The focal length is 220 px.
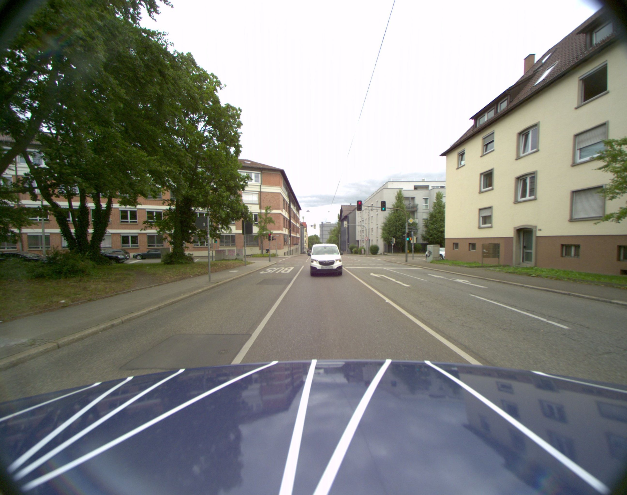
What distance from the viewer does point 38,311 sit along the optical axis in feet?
17.3

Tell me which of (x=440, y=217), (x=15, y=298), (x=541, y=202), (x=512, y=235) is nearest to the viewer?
(x=15, y=298)

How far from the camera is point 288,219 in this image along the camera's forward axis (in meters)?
50.9

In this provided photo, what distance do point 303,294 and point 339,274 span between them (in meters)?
5.63

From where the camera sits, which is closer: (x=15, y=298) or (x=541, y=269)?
(x=15, y=298)

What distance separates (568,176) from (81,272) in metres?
23.6

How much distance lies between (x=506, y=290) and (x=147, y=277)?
15840 mm

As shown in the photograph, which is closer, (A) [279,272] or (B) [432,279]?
(B) [432,279]

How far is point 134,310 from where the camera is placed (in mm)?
5910

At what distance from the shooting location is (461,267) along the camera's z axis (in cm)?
1597

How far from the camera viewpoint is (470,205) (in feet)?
63.2

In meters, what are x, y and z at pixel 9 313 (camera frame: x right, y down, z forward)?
(-7.02, 1.46, 5.07)

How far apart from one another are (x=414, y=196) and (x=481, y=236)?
91.9 feet

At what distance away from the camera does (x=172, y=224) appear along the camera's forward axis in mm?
18647

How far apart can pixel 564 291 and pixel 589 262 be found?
17.5 feet

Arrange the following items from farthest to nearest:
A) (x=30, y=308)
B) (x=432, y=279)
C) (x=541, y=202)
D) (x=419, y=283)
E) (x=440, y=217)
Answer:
1. (x=440, y=217)
2. (x=541, y=202)
3. (x=432, y=279)
4. (x=419, y=283)
5. (x=30, y=308)

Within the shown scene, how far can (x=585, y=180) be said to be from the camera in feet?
36.3

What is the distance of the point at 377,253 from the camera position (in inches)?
1647

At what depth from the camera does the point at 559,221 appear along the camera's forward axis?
40.3ft

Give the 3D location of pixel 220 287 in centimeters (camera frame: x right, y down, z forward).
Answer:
(-411, 161, 958)

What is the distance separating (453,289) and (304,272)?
335 inches

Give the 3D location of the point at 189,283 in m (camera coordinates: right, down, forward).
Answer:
(-5.82, 1.55, 10.21)

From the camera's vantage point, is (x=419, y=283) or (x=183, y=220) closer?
(x=419, y=283)
